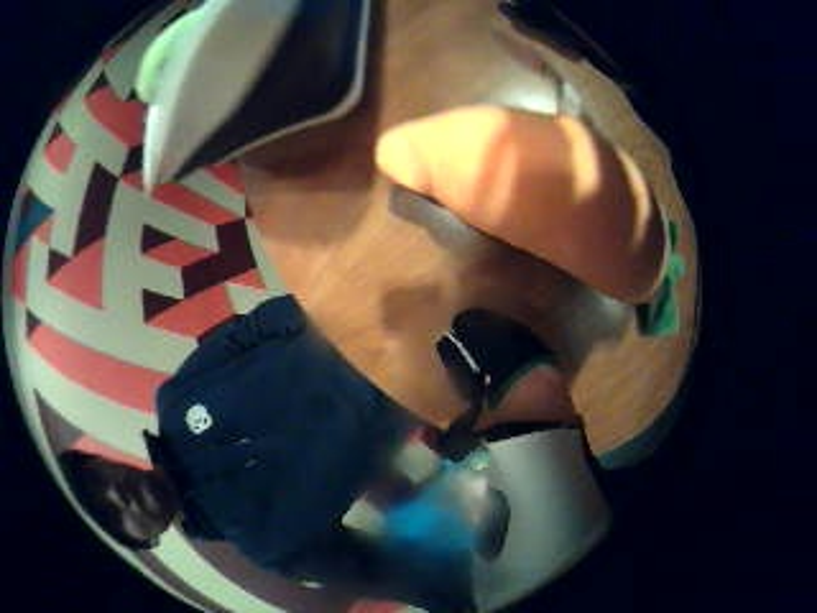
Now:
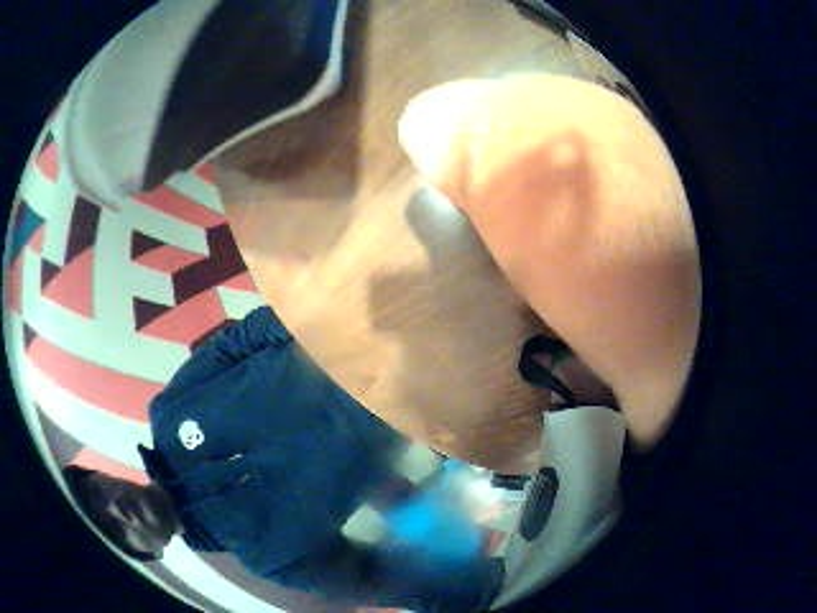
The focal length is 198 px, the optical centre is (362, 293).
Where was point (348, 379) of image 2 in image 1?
[360, 354]
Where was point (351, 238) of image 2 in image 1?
[366, 226]
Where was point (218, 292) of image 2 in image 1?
[226, 288]
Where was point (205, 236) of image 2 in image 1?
[215, 233]
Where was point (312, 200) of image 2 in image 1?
[333, 193]
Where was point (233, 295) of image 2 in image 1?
[241, 290]
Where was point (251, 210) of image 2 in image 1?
[273, 202]
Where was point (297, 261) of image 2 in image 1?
[317, 247]
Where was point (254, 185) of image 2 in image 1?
[276, 180]
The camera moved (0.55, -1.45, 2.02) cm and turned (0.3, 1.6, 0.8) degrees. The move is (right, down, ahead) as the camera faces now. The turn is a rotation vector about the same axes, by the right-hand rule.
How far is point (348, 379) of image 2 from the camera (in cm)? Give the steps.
In image 1: (360, 354)
Lens distortion: small
Without the rotation = (360, 354) rotated by (-0.3, -1.6, -0.8) degrees = (355, 355)
Disparity in y = 355 − 379 = -24 px
Pixels from centre = 355 − 293 = 62 px
Depth = (focal length × move down − pixels from centre × move ahead) ÷ disparity = (198 × (-1.45) − 62 × 2.02) ÷ (-24) = (-287.1 − 125.24) ÷ (-24) = -412.34 ÷ (-24) = 17.2 cm
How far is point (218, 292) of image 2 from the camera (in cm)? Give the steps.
In image 1: (226, 288)
Lens distortion: too large to triangulate
Estimated depth ≈ 114.1 cm
